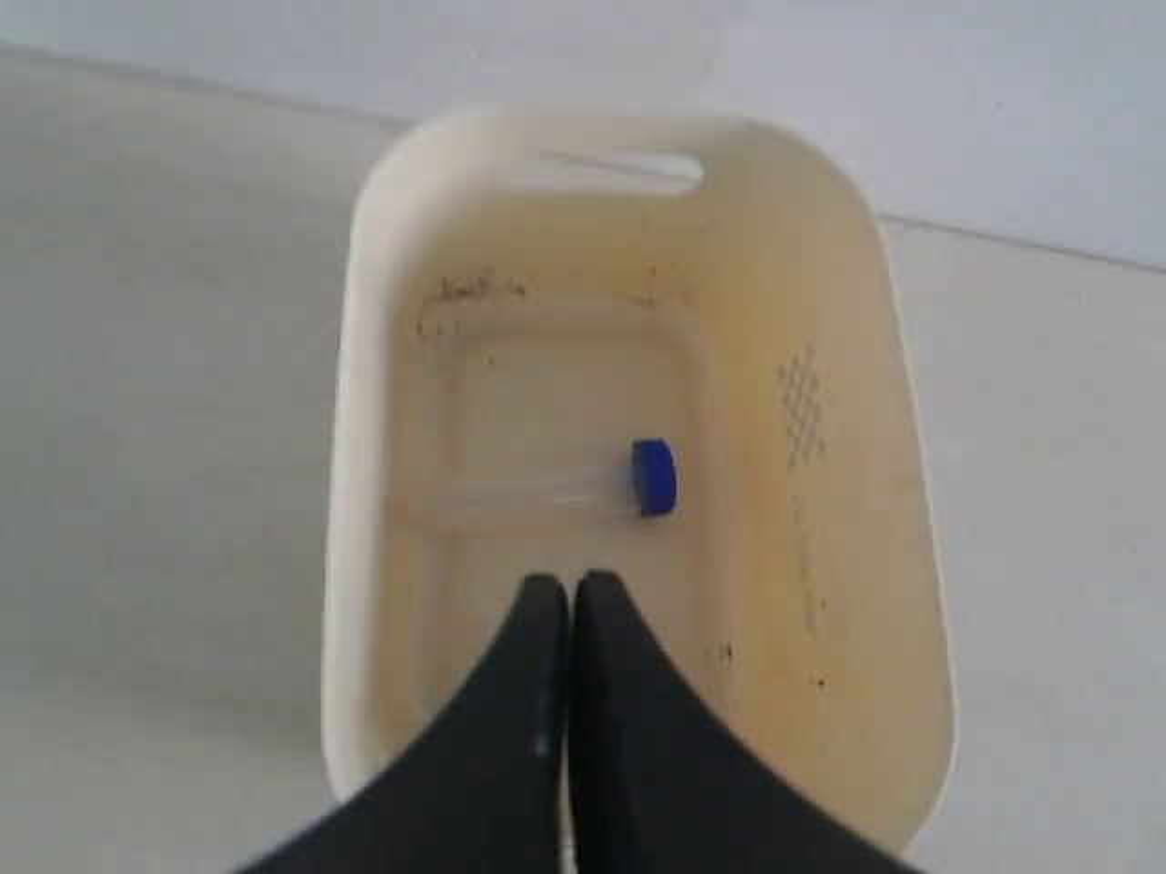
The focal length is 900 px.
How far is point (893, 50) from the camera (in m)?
0.364
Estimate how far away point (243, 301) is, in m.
0.412
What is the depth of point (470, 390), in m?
0.408
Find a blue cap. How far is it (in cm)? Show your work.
Position in the image: (653, 468)
Opposite edges: (649, 439), (659, 514)
Span in the image = sqrt((659 - 649)^2 + (514 - 439)^2) = 76 px
Physical span ≈ 3.4 cm
Distance = focal length * physical span / span in the image = 900 * 3.4 / 76 = 40.3 cm
